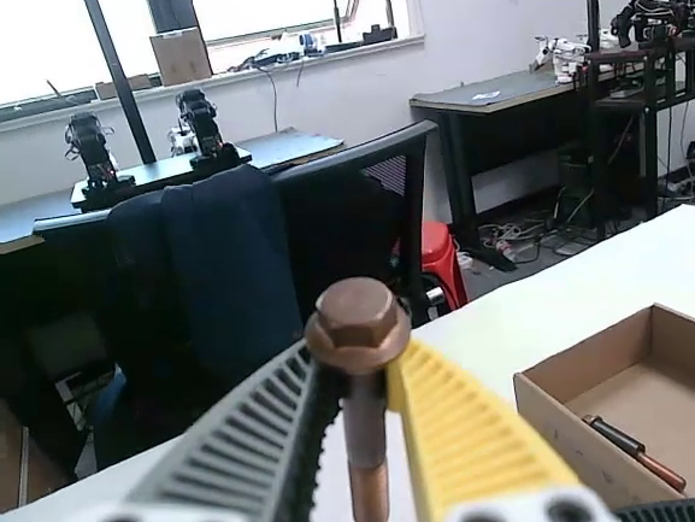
What is the distance between the box near <181, 51> and the copper bolt near <357, 329>, measured point to point (mm)?
Answer:
From the box near <181, 51> to the copper bolt near <357, 329> it is 2272 mm.
Please tell me whether the copper bolt near <357, 329> or the box near <181, 51> is farther from the camera.
Answer:
Comparing how far the copper bolt near <357, 329> and the box near <181, 51> are from the camera, the farther is the box.
The box near <181, 51> width (mm)?
Answer:
The estimated width of the box near <181, 51> is 190 mm.
